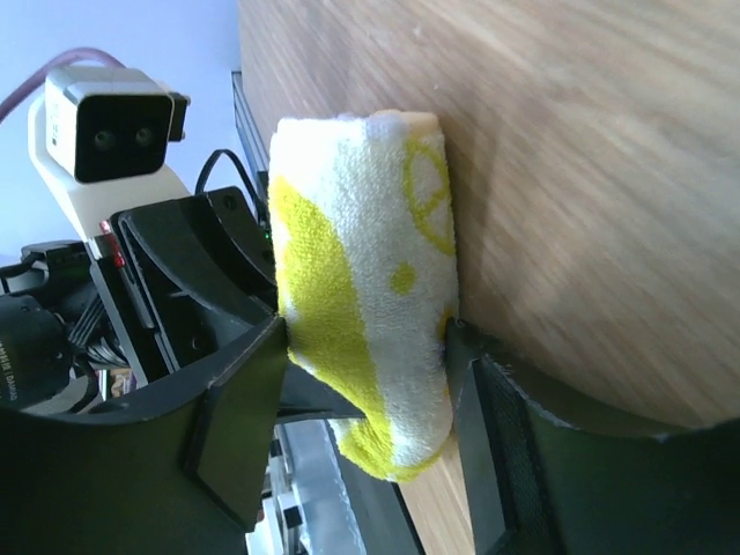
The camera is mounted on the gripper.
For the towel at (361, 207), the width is 6 centimeters.
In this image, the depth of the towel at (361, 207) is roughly 12 centimeters.
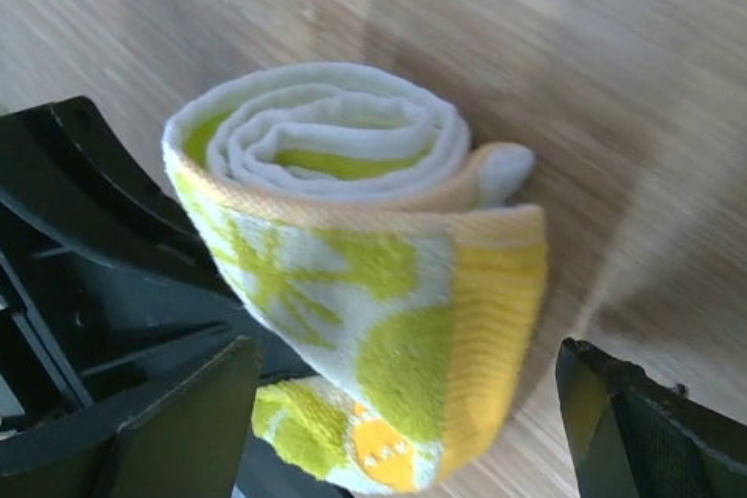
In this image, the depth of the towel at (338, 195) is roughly 13 centimeters.
